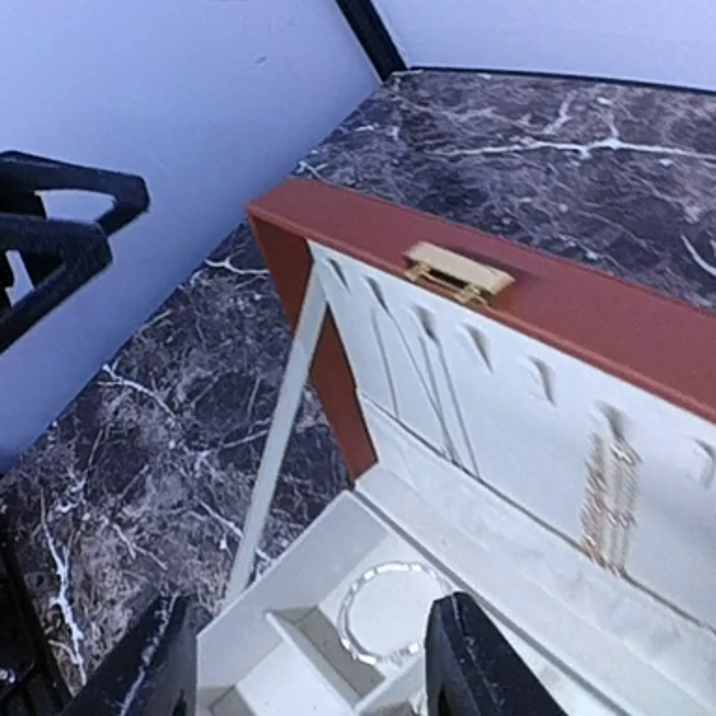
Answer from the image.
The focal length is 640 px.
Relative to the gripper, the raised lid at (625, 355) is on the right.
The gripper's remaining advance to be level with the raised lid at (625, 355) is 4cm.
